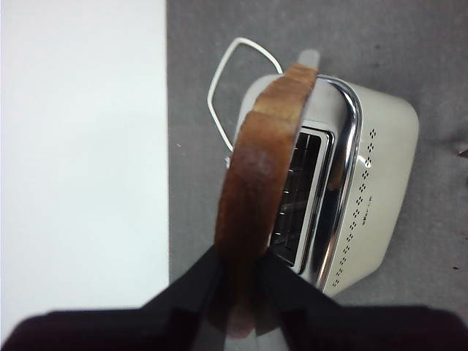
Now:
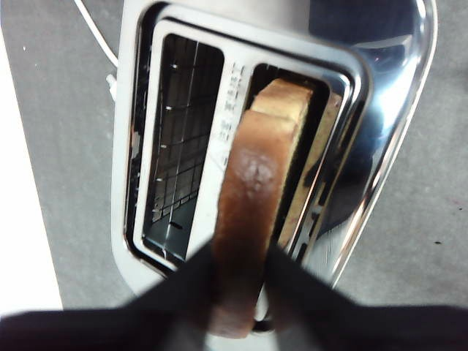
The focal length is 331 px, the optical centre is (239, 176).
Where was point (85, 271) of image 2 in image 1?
hidden
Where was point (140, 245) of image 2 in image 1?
hidden
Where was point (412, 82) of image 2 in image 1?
[355, 134]
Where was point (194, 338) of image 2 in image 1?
on the gripper
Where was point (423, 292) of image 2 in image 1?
hidden
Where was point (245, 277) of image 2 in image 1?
moved
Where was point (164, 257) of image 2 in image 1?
hidden
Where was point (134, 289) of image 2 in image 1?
hidden
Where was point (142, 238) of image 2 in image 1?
hidden
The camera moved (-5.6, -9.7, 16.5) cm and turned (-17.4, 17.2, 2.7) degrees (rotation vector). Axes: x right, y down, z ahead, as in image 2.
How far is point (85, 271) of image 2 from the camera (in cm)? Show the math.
Match in image 1: hidden, so can't triangulate
Estimated depth: about 64.6 cm
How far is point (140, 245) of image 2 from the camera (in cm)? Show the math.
Match in image 1: hidden, so can't triangulate
Estimated depth: about 23.0 cm
